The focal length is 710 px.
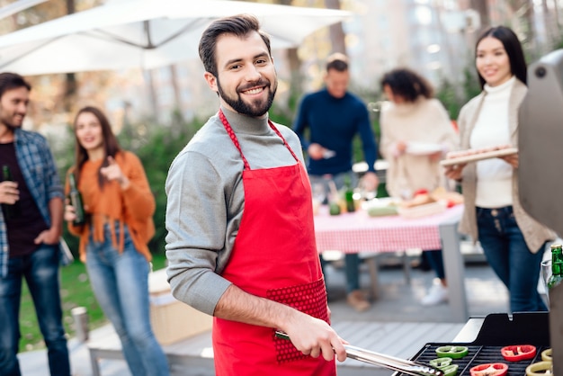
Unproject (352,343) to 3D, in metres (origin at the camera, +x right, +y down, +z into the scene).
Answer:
(0.44, 0.96, 4.39)

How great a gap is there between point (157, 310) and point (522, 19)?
6.32m

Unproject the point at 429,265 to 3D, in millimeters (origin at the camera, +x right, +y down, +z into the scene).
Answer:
(1356, 713, 6477)

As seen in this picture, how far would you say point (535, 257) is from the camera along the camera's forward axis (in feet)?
11.0

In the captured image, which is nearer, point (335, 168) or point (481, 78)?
point (481, 78)

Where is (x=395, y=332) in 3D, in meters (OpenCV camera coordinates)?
(0.73, 0.92, 4.52)

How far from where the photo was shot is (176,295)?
6.21 feet

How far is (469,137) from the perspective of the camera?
12.1ft

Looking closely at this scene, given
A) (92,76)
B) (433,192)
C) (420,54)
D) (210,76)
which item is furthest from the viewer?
(420,54)

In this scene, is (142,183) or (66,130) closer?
(142,183)

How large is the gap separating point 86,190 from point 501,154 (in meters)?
2.30

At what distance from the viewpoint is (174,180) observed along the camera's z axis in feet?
6.33

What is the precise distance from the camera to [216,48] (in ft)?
6.53

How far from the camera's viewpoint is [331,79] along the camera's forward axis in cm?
567

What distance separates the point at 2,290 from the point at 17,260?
0.18 m

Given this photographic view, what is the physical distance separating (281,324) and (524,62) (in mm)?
2266

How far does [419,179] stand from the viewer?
567 cm

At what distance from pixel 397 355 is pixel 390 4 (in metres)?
66.8

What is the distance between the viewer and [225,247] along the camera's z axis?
6.52ft

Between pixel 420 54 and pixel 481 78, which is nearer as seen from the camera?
pixel 481 78

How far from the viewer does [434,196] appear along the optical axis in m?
5.30

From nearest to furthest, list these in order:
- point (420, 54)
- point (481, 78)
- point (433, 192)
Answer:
point (481, 78), point (433, 192), point (420, 54)

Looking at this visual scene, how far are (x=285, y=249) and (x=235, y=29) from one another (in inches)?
25.4
